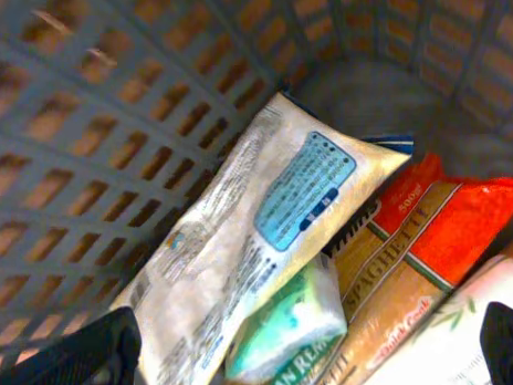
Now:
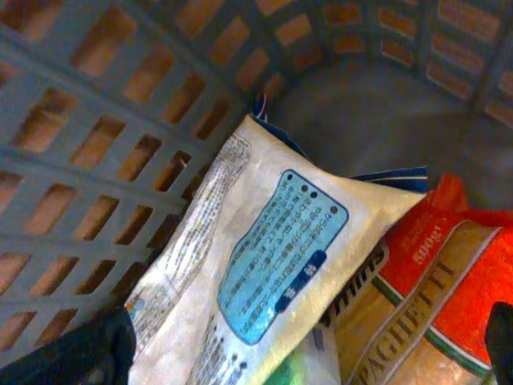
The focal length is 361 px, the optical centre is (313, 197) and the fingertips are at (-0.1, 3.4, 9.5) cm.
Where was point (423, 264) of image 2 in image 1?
[406, 212]
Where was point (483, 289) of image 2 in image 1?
[447, 226]
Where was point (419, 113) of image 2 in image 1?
[411, 104]
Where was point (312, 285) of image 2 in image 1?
[326, 213]
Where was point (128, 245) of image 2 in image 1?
[171, 190]
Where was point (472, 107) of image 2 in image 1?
[453, 102]
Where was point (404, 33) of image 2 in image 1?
[404, 40]
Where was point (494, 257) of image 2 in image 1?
[456, 204]
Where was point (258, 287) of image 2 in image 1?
[288, 212]
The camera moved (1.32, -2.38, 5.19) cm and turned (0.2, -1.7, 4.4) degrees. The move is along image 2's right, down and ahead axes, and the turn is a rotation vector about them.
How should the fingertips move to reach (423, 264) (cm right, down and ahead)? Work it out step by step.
Same point in image 1: (406, 212)
Lens distortion: small
Without the rotation = (406, 212) rotated by (-0.2, 1.7, -4.4) degrees = (418, 206)
Parallax in y = 206 - 264 = -58 px
Pixels from centre = 206 - 197 = 9 px
Depth = (focal length × move down - pixels from centre × move ahead) / parallax = (361 × (-2.38) - 9 × 5.19) / (-58) = (-859.18 - 46.71) / (-58) = -905.89 / (-58) = 15.6 cm
Right of the camera = (x - centre x) × depth / focal length = (423 - 313) × 15.6 / 361 = 4.8 cm
Down from the camera = (y - centre y) × depth / focal length = (264 - 197) × 15.6 / 361 = 2.9 cm
Offset = (right, down, depth) - fingertips = (4.8, 2.9, 15.6) - (-0.1, 3.4, 9.5) = (4.9, -0.5, 6.1) cm
If I closed now, would that point be between the fingertips? no
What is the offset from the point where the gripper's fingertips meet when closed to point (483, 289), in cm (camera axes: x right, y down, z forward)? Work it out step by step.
Same point in image 1: (447, 226)
Lens distortion: small
Without the rotation = (447, 226) rotated by (-0.2, 1.7, -4.4) degrees = (461, 217)
Parallax in y = 217 - 289 = -72 px
Pixels from centre = 217 - 197 = 20 px
Depth = (focal length × move down - pixels from centre × move ahead) / parallax = (361 × (-2.38) - 20 × 5.19) / (-72) = (-859.18 - 103.8) / (-72) = -962.98 / (-72) = 13.4 cm
Right of the camera = (x - centre x) × depth / focal length = (483 - 313) × 13.4 / 361 = 6.3 cm
Down from the camera = (y - centre y) × depth / focal length = (289 - 197) × 13.4 / 361 = 3.4 cm
Offset = (right, down, depth) - fingertips = (6.3, 3.4, 13.4) - (-0.1, 3.4, 9.5) = (6.4, 0.0, 3.9) cm
If I closed now, would that point be between the fingertips? no
